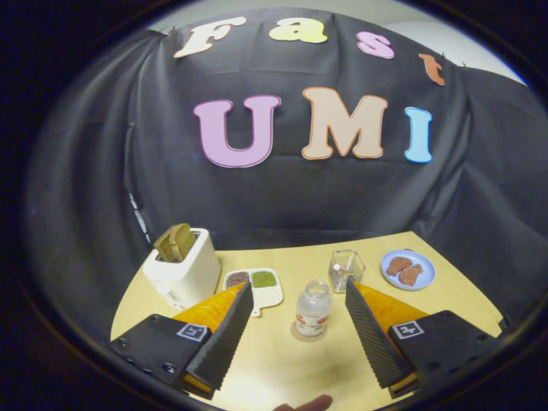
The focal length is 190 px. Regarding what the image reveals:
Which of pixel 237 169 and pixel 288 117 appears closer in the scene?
pixel 288 117

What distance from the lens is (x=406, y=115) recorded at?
0.564 m

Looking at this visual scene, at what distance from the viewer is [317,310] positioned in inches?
9.88

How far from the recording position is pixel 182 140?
1.926 feet

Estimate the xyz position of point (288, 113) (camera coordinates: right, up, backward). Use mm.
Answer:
(37, 359, -569)

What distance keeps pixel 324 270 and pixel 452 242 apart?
96.5cm

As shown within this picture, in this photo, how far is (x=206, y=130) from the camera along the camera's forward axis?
0.580 meters

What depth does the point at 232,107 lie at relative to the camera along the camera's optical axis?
554mm

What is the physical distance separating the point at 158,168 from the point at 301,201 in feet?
1.915

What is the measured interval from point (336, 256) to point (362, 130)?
525 mm

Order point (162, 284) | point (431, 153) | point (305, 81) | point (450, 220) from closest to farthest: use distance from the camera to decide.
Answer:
point (162, 284)
point (305, 81)
point (431, 153)
point (450, 220)

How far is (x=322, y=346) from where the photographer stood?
27.5 centimetres

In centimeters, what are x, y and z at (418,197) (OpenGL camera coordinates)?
(67.9, 5.1, -69.5)

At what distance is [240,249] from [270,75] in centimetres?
79.2

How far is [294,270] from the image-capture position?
1.708 feet

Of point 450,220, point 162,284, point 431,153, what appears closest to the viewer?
point 162,284

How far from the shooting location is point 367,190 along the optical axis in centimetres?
69.3

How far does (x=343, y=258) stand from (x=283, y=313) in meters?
0.239

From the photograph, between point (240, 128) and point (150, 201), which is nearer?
point (240, 128)

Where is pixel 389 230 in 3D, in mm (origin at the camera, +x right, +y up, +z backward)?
(540, -133, -759)

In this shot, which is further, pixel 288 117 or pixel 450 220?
pixel 450 220

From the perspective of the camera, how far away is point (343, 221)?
0.742m

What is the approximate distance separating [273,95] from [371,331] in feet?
2.288
